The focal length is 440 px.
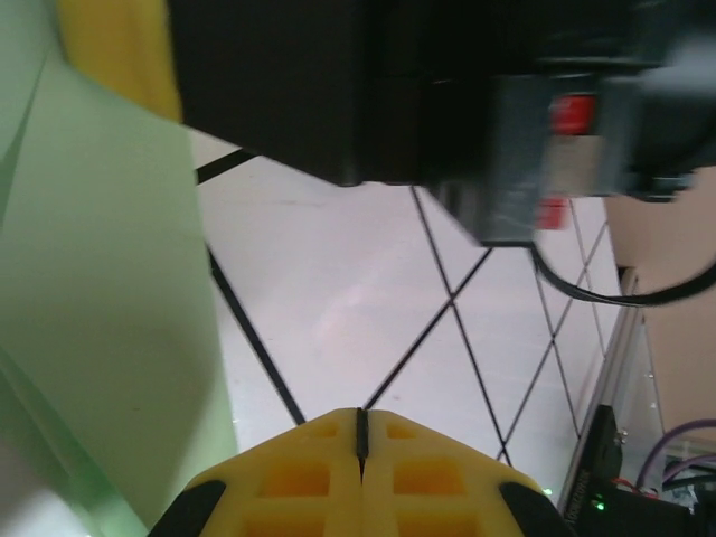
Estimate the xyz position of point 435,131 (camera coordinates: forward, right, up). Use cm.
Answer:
(8.3, 1.5, 2.6)

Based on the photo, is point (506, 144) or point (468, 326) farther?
point (468, 326)

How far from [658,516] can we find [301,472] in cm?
34.8

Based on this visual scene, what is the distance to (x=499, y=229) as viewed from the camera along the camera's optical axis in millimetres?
67

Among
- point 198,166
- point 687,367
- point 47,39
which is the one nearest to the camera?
point 47,39

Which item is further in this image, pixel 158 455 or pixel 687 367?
pixel 687 367

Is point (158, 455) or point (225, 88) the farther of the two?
point (158, 455)

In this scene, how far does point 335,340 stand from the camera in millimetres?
155

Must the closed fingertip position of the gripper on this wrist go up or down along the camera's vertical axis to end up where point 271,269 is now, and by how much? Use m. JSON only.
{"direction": "up", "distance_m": 0.035}

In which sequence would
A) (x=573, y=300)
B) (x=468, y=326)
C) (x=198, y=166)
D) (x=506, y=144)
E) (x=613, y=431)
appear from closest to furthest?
(x=506, y=144) < (x=198, y=166) < (x=468, y=326) < (x=573, y=300) < (x=613, y=431)

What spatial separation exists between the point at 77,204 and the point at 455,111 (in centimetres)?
8.3

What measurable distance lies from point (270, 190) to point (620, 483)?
387 mm

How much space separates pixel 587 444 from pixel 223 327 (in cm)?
34.6

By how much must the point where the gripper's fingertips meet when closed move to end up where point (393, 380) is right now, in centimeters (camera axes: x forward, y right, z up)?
(8.5, 1.4, -1.0)

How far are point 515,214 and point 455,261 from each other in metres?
0.154

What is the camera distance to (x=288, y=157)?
0.082m

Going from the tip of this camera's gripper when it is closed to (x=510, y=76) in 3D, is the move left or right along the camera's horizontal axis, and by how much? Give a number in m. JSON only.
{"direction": "right", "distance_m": 0.019}

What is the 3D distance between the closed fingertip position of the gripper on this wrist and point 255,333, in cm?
5.1

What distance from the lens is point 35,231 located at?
0.092 metres

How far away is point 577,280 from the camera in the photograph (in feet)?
1.181

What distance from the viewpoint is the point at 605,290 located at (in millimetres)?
423

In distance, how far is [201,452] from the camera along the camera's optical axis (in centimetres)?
11.8

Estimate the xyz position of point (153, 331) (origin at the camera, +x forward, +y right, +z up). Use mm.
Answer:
(110, -50, -15)

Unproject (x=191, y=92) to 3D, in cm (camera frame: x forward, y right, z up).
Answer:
(7.8, -2.9, 3.2)

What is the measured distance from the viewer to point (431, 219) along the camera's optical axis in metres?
0.203

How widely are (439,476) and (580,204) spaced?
362 millimetres

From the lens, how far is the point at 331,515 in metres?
0.055
